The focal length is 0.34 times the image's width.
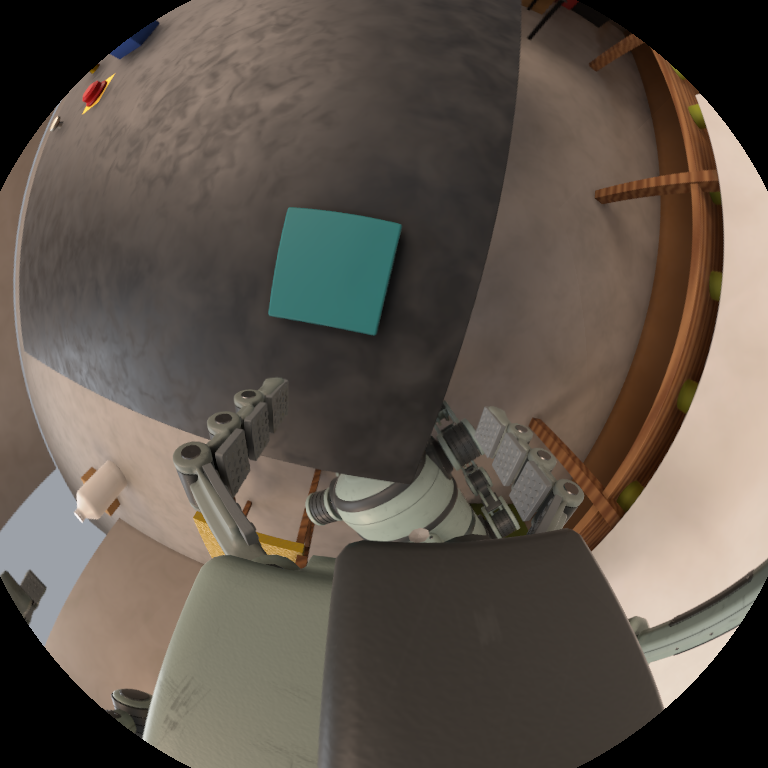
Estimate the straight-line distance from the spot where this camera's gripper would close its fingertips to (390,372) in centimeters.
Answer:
7.2

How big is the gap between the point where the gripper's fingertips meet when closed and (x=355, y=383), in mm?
77

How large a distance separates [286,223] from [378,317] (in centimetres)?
10.1

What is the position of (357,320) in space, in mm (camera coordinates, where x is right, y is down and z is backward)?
(-19, -47, -185)

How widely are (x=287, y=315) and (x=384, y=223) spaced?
9.8 cm

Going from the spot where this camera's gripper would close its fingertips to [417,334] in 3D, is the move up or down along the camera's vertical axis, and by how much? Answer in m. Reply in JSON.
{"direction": "up", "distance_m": 0.055}

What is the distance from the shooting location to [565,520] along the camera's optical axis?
0.073 metres

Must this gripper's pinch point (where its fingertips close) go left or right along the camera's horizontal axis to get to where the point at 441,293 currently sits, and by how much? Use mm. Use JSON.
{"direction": "right", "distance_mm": 44}

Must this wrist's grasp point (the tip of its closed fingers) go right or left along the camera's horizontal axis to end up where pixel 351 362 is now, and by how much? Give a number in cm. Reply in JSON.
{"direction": "left", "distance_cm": 2.9}

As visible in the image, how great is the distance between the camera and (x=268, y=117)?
122mm

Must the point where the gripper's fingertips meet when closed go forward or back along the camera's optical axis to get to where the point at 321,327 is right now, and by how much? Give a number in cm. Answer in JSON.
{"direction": "forward", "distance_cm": 5.1}

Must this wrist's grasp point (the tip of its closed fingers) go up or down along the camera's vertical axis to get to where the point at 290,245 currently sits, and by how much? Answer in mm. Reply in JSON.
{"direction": "up", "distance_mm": 116}

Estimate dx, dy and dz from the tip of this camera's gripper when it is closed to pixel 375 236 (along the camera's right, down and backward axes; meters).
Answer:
(-0.008, -0.119, -0.013)

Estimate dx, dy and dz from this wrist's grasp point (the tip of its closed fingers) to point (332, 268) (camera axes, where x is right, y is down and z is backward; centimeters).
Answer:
(-3.8, -9.8, -2.1)

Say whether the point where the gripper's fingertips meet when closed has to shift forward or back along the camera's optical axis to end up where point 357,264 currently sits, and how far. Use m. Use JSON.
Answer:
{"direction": "forward", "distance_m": 0.021}

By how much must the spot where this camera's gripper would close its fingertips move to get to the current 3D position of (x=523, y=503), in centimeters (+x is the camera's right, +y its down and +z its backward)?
(6.0, 3.8, 5.4)

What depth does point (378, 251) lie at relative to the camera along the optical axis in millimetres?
166

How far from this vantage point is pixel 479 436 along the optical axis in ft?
0.487

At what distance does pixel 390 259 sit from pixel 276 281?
85 mm

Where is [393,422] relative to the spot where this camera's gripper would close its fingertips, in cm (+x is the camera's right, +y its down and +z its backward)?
(0.7, 2.0, -8.6)
